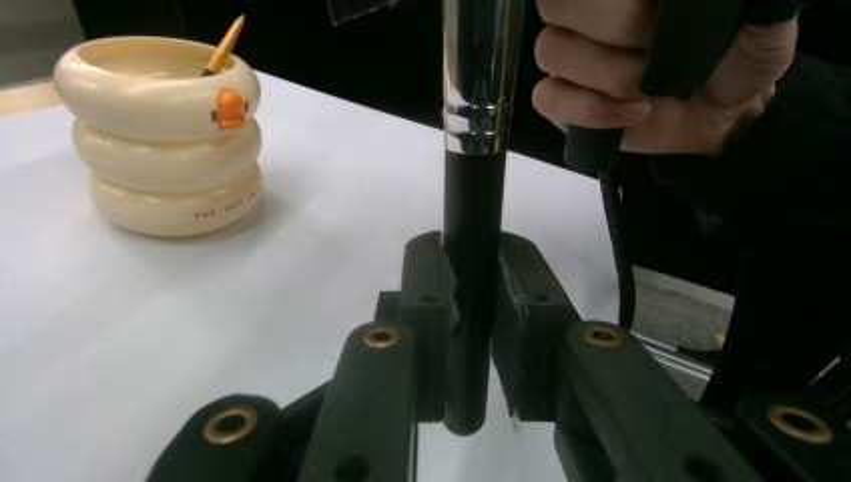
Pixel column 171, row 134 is 7 centimeters above the table.
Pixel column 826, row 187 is 11 centimeters above the table.
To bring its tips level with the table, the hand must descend 12 centimeters.
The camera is 19 centimeters above the table.
